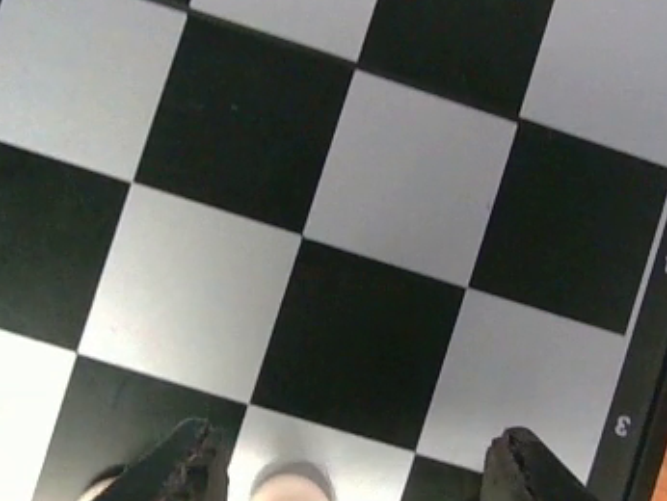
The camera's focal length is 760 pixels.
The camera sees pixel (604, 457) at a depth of fourteen centimetres.
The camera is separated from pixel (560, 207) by fourteen centimetres.
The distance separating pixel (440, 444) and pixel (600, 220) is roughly five centimetres.
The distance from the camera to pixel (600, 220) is fourteen centimetres.
